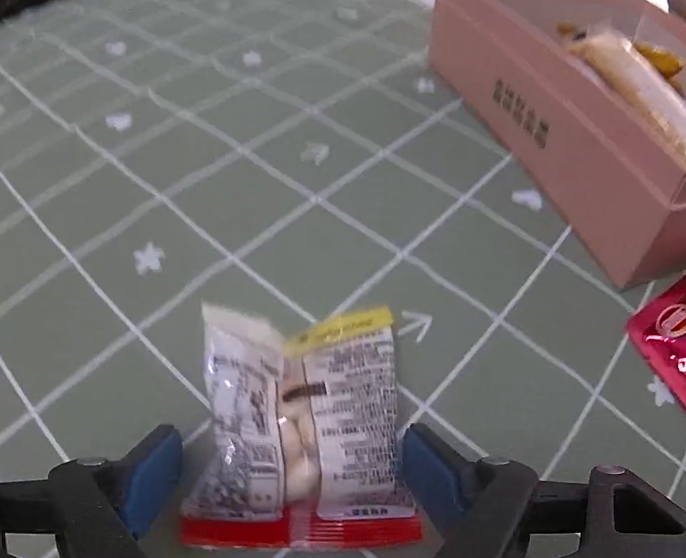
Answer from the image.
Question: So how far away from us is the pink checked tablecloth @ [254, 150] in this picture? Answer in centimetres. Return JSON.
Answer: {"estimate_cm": null}

Question: Point to a green checked tablecloth. Return JSON.
Answer: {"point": [75, 182]}

Question: what depth is point [22, 419] at
Answer in centimetres. Return JSON.
Answer: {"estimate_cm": 15.2}

